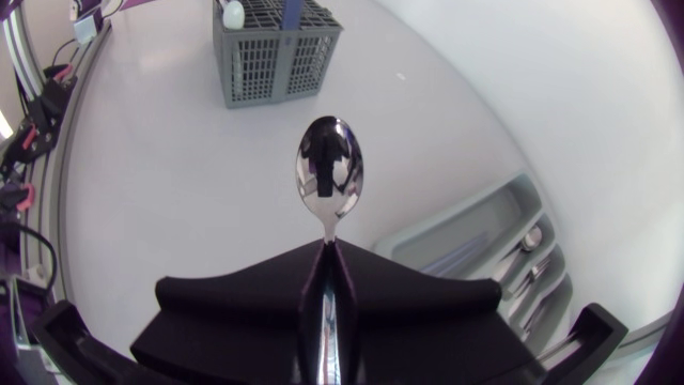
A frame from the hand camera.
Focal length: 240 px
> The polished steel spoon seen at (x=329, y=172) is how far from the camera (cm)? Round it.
9 cm
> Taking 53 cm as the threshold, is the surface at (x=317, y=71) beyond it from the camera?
No
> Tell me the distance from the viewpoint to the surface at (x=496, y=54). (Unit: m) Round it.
0.47 m
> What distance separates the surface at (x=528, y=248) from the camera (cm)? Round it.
31 cm
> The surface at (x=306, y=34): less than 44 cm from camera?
Yes
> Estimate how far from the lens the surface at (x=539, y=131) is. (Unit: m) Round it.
0.44 m
